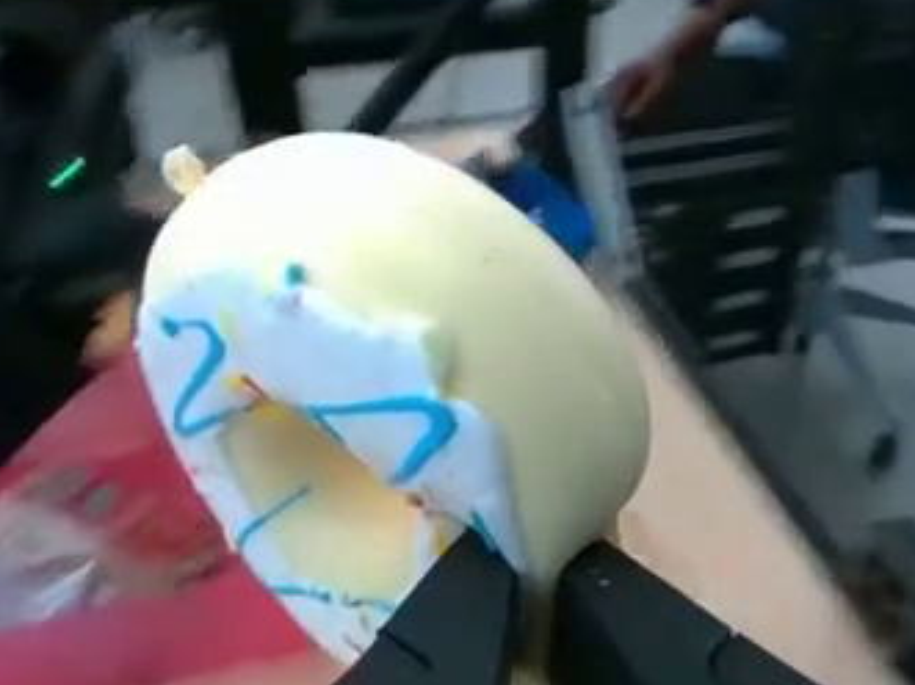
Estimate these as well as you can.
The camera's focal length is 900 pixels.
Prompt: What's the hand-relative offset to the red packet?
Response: Left by 150 mm, then down by 170 mm, then forward by 215 mm

